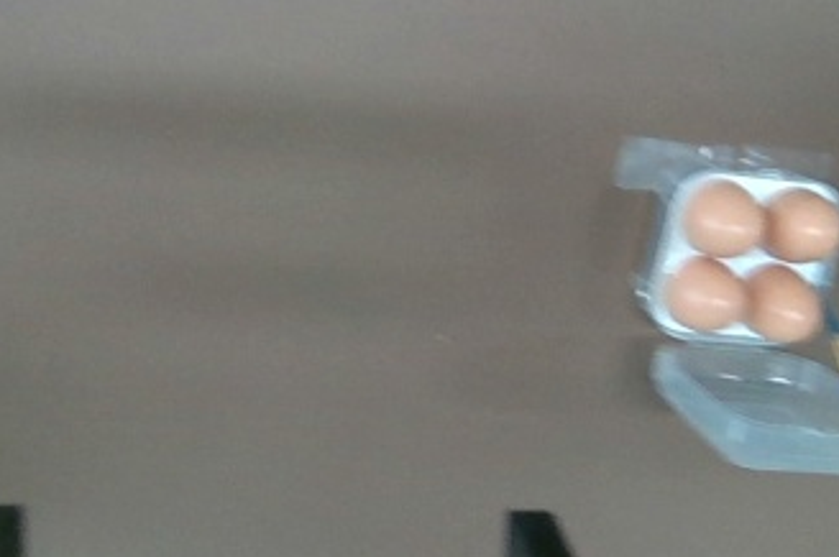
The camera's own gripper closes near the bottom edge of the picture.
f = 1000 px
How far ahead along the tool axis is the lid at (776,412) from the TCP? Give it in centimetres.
34.0 centimetres from the fingertips.
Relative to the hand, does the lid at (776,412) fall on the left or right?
For the lid at (776,412), it's right.
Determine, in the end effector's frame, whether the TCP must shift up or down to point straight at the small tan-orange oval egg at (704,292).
It's down in the gripper's frame.
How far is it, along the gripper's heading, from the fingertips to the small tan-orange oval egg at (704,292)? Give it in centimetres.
Estimated 37.5 centimetres.
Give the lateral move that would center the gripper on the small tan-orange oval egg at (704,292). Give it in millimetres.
Looks like 216 millimetres to the right.
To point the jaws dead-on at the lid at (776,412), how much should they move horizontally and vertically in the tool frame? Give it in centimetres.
You'd move 24.2 centimetres to the right and 9.4 centimetres down.
